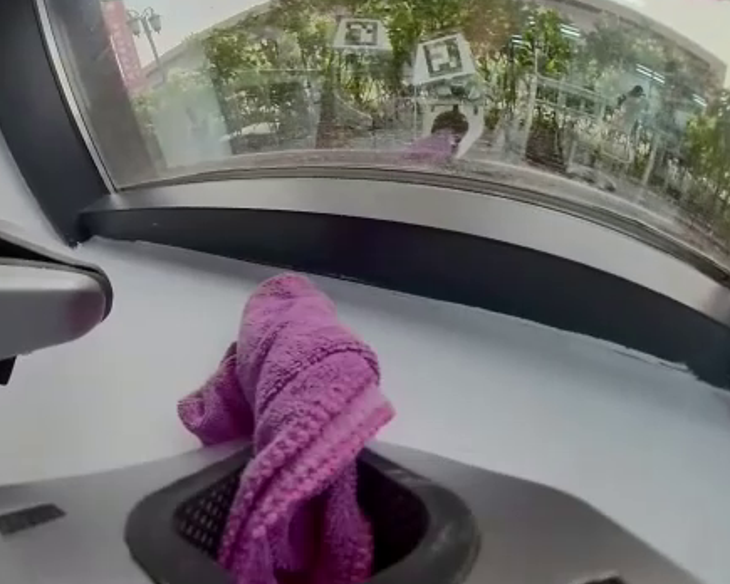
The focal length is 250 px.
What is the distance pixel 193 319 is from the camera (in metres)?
0.160

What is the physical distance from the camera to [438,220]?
0.468 ft

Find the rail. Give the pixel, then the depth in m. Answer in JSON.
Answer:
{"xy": [447, 272], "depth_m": 0.151}

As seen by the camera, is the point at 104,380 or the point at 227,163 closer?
the point at 104,380

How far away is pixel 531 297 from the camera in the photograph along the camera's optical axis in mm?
141

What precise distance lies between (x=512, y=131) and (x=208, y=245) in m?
0.268

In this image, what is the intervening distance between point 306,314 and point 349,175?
0.144m

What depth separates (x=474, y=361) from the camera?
0.451 ft

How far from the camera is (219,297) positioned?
0.573ft

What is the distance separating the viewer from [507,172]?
6.95 inches

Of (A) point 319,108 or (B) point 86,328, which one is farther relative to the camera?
(A) point 319,108

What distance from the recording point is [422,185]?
183 millimetres

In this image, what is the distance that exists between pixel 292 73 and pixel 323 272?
0.180 meters

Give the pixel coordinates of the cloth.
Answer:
(296, 427)

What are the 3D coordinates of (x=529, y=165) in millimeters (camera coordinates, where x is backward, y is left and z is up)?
(-171, -125, 93)

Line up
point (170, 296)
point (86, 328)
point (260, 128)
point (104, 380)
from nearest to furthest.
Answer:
point (86, 328)
point (104, 380)
point (170, 296)
point (260, 128)

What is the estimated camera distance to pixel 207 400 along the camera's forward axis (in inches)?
3.80

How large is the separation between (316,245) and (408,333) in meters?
0.083

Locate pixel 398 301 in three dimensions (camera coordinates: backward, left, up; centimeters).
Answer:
(-16.8, -2.2, -0.6)
